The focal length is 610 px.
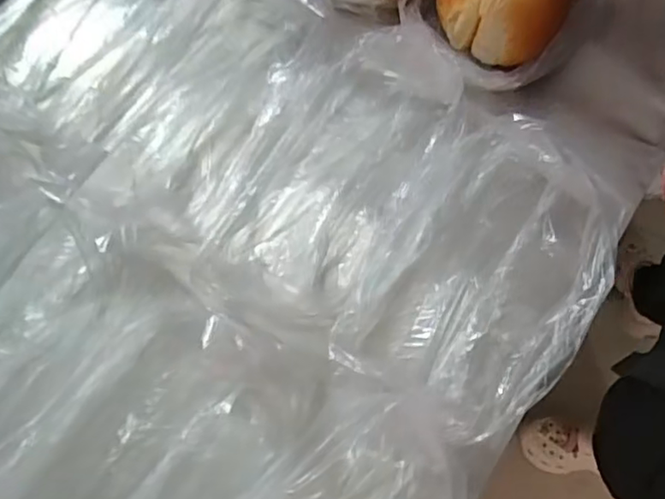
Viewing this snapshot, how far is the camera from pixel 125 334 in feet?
2.127

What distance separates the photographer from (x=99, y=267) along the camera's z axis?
672 millimetres

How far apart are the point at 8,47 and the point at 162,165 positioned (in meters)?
0.258

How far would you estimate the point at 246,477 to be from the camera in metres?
0.623

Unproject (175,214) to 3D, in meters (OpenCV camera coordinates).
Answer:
(-0.157, -0.036, 0.714)

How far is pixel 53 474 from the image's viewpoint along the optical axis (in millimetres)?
660

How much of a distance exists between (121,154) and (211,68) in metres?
0.149

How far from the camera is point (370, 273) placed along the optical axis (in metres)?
0.630

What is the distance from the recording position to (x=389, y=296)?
2.105 ft

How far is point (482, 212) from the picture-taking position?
67.1 cm

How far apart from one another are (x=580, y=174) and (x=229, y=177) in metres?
0.392

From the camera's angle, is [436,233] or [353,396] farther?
[436,233]

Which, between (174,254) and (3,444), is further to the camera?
(174,254)

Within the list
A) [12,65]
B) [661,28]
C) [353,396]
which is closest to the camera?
[353,396]

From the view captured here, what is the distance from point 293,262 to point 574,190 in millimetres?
303

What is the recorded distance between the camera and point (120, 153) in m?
0.791

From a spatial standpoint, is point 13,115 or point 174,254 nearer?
point 174,254

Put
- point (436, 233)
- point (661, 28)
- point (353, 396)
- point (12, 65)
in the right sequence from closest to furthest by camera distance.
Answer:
point (353, 396)
point (436, 233)
point (661, 28)
point (12, 65)

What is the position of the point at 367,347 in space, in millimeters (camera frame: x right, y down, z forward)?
(41, 103, 644)

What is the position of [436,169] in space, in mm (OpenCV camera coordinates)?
(114, -86, 650)

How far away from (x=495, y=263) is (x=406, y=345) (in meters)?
0.131

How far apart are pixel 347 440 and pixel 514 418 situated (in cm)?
16.4

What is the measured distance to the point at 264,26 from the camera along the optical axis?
84.0cm
